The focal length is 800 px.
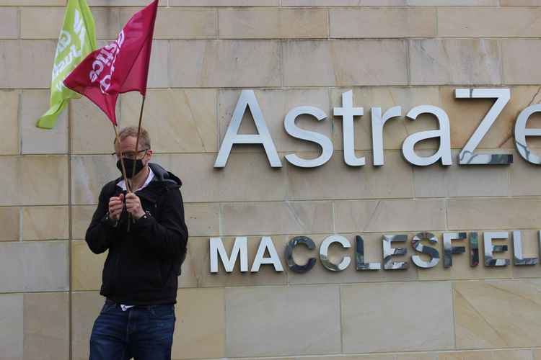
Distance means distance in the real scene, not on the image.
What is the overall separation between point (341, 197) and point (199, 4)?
182 cm

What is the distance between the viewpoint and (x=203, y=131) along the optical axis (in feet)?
19.8

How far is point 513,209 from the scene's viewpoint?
243 inches

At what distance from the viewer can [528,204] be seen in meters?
6.19

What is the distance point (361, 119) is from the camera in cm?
616

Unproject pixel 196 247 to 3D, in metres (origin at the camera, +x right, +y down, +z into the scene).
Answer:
(-0.55, 0.50, 5.95)

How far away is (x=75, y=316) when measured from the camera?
5867 mm

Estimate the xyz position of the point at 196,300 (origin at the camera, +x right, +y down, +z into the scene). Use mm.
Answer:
(-544, 889, 5926)

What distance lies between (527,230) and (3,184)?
395cm

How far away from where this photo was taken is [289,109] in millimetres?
6109

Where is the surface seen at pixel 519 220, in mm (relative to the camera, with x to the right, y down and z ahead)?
(1911, 312, 6172)

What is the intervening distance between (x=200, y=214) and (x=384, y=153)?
4.81 feet

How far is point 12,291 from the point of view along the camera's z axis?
5832mm

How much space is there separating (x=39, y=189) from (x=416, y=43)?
3.06 m

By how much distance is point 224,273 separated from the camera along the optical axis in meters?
5.95

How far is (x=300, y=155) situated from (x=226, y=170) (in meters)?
0.57

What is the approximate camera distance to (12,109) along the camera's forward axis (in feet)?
19.5

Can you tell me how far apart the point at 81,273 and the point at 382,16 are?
300 cm
